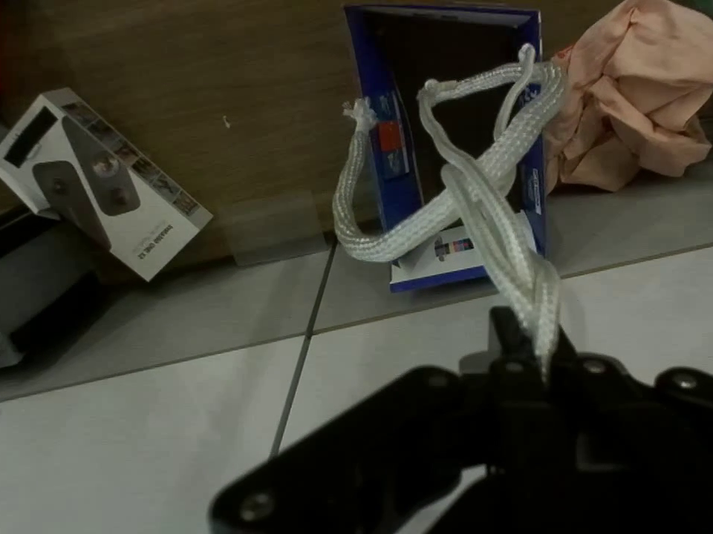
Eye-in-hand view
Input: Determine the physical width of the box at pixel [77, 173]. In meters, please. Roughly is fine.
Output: Roughly 0.12 meters
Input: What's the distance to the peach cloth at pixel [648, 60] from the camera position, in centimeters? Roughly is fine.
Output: Roughly 60 centimeters
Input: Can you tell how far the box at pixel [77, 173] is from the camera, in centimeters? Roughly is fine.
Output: Roughly 67 centimeters
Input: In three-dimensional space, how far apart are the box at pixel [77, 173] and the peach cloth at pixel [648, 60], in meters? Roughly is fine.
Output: Roughly 0.69 meters
